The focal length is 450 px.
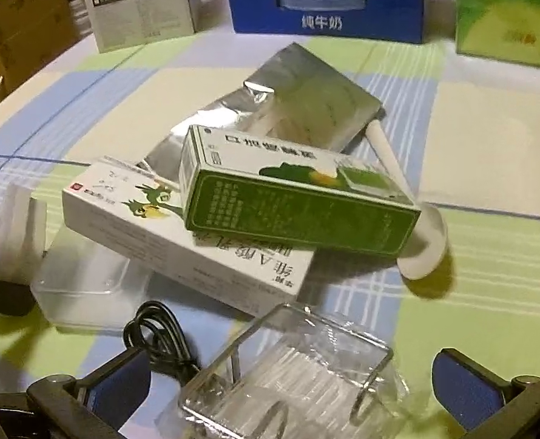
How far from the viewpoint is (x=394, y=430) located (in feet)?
0.55

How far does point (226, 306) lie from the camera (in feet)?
0.73

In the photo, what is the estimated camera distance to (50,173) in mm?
348

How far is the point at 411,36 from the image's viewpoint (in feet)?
1.42

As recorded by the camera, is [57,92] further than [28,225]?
Yes

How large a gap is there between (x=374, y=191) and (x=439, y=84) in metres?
0.22

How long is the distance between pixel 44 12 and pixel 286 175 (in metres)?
1.24

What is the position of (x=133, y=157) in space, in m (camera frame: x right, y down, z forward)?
(-0.108, -0.049, 0.345)

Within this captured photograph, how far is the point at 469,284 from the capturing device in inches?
8.60

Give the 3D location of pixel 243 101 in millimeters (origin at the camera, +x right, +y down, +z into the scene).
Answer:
(-16, -70, 263)

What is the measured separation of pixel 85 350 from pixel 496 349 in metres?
0.21

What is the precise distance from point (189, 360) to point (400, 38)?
1.296ft

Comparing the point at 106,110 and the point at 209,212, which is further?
the point at 106,110

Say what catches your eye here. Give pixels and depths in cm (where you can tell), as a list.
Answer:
- clear lidded box (87, 286)
- foil pouch (293, 110): 27.2 cm
- light (14, 237): 20.7 cm
- blue milk carton (327, 3): 43.9 cm
- green box (293, 201): 19.5 cm
- wire rack (293, 407)

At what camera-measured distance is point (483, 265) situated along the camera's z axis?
0.23 m

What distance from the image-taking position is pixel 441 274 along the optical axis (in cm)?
22.6

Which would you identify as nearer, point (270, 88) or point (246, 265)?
point (246, 265)

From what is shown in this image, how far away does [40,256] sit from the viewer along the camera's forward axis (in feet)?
0.72
